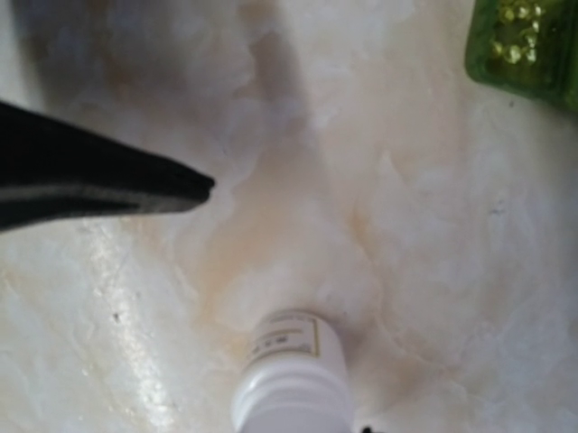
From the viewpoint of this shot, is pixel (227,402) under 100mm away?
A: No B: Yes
A
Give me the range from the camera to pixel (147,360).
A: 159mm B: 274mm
A
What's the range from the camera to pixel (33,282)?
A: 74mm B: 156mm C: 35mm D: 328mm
B
